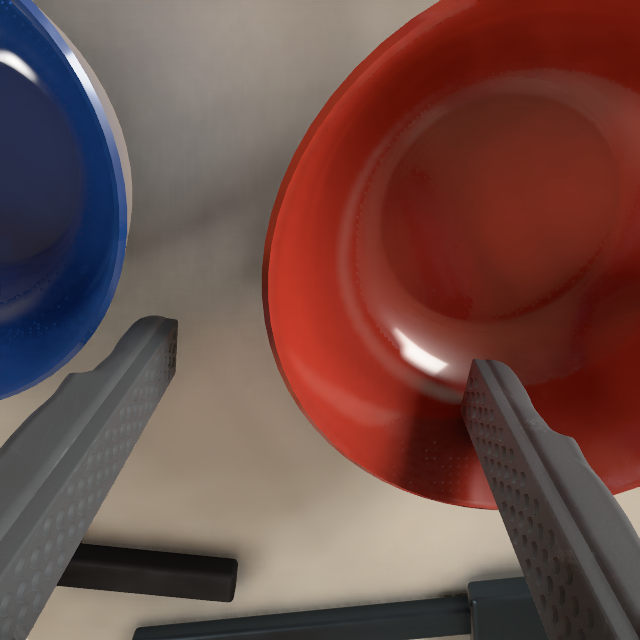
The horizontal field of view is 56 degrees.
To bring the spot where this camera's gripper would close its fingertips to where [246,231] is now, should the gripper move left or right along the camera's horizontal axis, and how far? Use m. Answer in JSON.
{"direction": "left", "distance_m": 0.023}

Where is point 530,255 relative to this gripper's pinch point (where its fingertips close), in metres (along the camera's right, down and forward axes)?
(0.060, -0.031, 0.005)

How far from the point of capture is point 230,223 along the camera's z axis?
17.9 cm

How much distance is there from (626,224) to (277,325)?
0.105 meters

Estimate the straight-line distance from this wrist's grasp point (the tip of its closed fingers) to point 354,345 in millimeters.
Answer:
11

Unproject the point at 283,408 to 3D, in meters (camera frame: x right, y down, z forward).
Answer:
(-0.012, 0.030, 0.203)

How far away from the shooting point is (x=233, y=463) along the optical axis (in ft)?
0.694

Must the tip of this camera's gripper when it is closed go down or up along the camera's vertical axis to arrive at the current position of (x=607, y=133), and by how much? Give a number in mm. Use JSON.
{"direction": "up", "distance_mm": 61}

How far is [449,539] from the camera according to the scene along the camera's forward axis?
22.4 centimetres

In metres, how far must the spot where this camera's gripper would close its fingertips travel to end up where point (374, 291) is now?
0.026

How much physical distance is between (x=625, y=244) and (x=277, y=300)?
0.344 ft

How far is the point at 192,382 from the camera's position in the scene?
0.199m

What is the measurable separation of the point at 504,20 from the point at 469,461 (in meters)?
0.107

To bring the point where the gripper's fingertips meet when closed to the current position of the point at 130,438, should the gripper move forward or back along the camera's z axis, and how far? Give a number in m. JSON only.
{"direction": "back", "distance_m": 0.038}

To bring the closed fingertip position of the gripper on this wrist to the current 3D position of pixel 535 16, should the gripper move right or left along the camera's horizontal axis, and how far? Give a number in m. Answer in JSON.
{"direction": "right", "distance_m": 0.045}

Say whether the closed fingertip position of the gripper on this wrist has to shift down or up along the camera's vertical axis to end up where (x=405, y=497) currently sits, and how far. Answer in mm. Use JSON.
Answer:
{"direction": "down", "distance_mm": 51}

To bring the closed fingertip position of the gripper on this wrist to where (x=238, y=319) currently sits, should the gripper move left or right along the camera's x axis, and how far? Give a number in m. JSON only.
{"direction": "left", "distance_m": 0.027}

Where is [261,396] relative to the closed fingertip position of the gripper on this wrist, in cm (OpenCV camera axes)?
(-2.0, 1.3, 3.3)

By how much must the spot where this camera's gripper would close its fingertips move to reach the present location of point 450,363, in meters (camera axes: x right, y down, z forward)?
(0.039, 0.000, 0.013)

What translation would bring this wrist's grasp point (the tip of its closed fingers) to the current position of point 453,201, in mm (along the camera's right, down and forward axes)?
(36, -45, -3)
